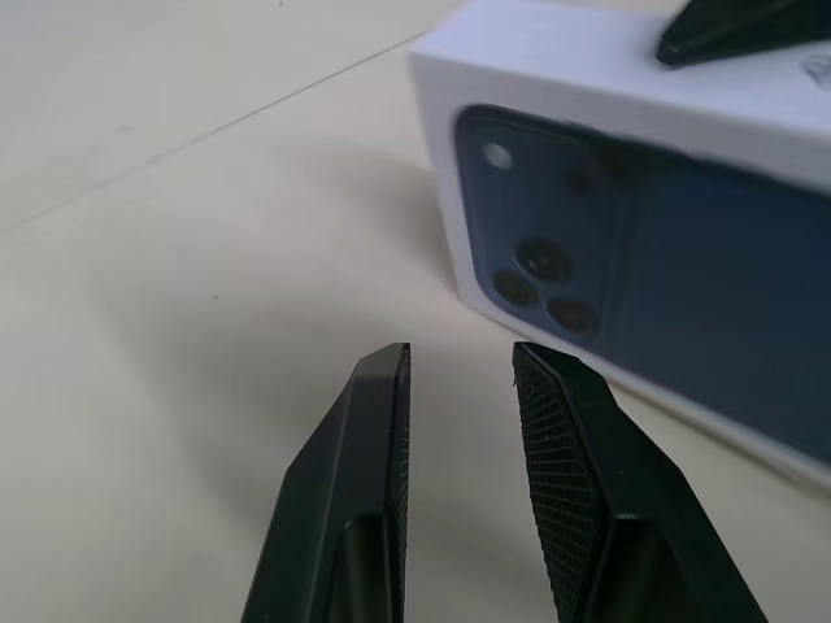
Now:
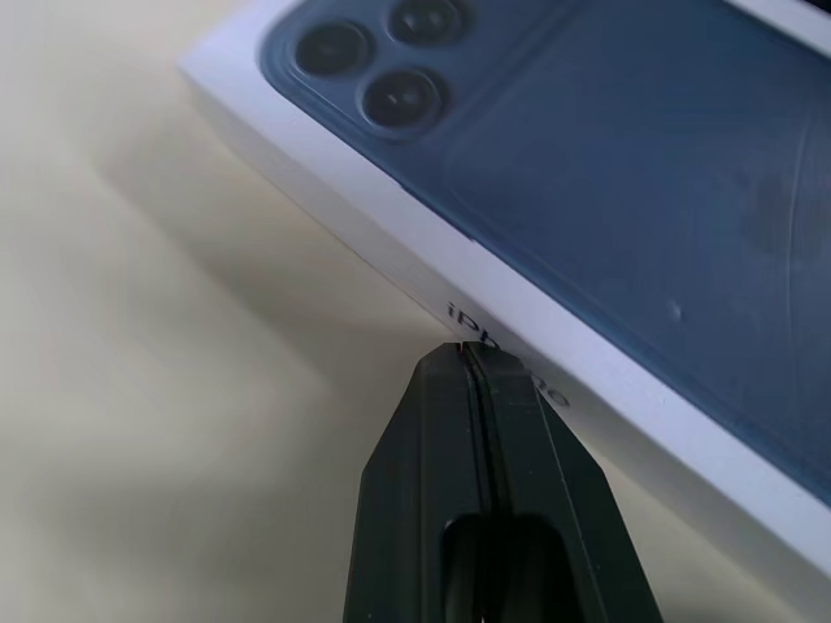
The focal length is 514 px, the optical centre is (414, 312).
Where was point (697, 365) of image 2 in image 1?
out of view
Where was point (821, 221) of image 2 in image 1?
out of view
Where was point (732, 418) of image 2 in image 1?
out of view
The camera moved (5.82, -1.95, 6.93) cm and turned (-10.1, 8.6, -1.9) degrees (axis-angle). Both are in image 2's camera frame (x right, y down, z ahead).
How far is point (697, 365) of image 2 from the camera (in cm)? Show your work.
Match in image 1: out of view, so can't triangulate
Depth ≈ 7.8 cm
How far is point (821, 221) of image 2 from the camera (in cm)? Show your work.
Match in image 1: out of view, so can't triangulate
Depth ≈ 8.6 cm
